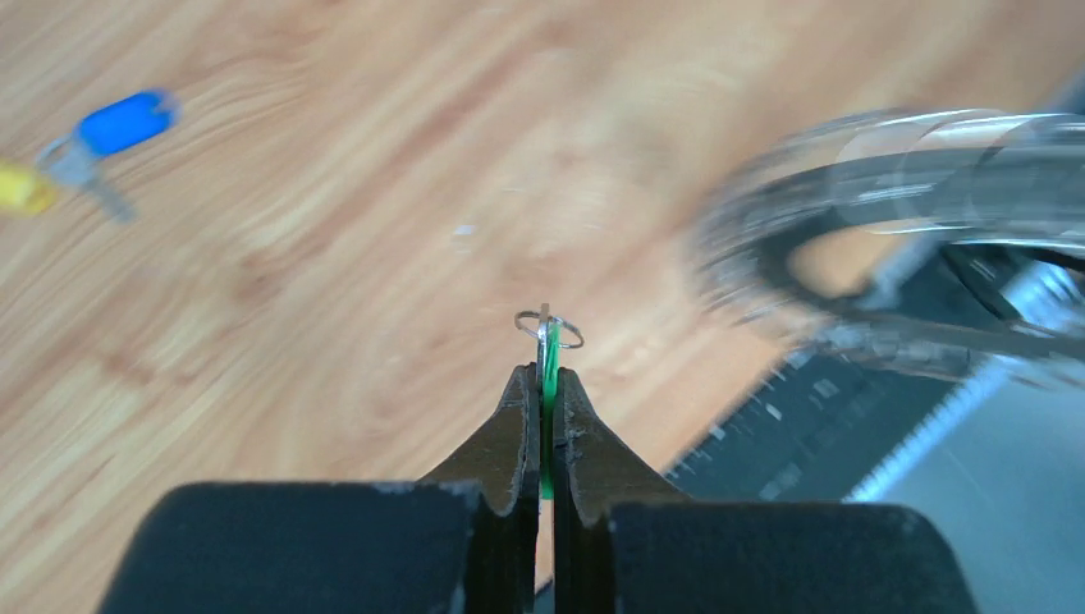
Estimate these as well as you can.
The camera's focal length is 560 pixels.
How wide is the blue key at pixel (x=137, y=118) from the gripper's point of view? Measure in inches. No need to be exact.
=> Around 1 in, I'd say.
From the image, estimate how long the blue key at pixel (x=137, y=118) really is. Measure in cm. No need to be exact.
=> Roughly 5 cm at its longest.
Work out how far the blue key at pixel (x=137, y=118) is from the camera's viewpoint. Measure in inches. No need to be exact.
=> Around 12 in.
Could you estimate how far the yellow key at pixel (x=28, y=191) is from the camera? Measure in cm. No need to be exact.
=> The camera is 29 cm from the yellow key at pixel (x=28, y=191).
